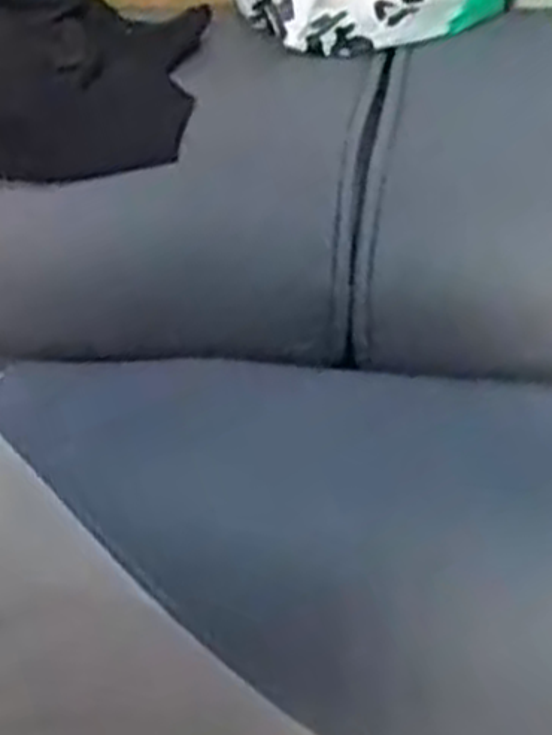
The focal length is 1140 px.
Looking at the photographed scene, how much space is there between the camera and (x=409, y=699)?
48.7 centimetres

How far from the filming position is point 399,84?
607 mm

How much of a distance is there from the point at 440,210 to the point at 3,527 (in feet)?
0.849

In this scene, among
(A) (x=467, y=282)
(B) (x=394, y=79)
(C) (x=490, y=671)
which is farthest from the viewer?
(B) (x=394, y=79)

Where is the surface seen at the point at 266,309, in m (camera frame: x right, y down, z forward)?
(-0.005, -0.029, 0.559)

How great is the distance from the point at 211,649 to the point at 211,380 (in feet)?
0.402

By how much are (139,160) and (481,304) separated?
17.8 centimetres

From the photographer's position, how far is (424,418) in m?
0.515

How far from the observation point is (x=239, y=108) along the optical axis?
0.587 metres

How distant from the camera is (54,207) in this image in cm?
56.6

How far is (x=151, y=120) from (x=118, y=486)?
19.0cm

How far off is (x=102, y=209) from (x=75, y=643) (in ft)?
0.703

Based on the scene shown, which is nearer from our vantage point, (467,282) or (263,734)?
(263,734)

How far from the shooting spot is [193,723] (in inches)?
19.42

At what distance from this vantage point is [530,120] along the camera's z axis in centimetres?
57.7

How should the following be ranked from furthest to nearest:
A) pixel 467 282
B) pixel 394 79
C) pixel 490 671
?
pixel 394 79 > pixel 467 282 > pixel 490 671

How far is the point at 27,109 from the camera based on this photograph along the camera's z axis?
57.2cm

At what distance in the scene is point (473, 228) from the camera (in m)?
0.562

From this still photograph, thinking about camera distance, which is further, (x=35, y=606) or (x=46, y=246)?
(x=46, y=246)

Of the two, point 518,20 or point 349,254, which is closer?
point 349,254

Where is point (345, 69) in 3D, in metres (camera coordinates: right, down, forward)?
(0.037, -0.160, 0.617)

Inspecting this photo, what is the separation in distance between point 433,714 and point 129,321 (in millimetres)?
265

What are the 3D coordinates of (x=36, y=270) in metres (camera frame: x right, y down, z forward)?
(-0.129, -0.052, 0.603)
